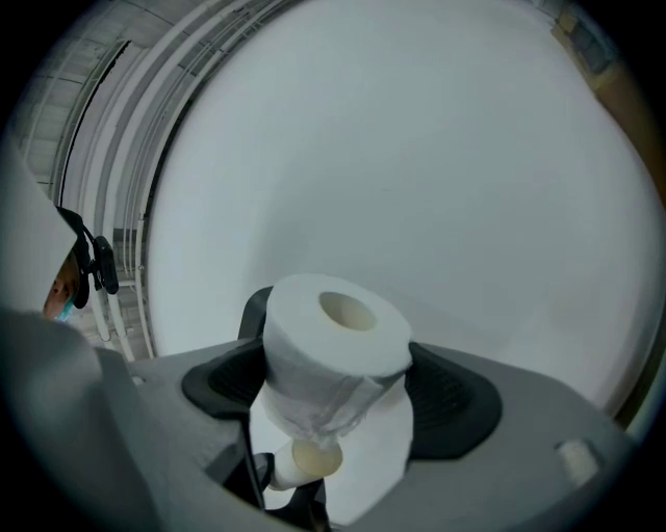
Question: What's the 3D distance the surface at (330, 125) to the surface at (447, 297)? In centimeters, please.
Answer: 28.6 centimeters

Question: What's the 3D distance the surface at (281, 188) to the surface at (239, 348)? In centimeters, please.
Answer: 23.2 centimeters

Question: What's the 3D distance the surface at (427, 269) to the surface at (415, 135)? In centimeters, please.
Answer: 16.9 centimeters

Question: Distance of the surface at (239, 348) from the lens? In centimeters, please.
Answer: 6.4 centimeters

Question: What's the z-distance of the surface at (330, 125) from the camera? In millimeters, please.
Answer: 193 millimeters

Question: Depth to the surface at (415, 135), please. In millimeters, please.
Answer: 152 millimeters

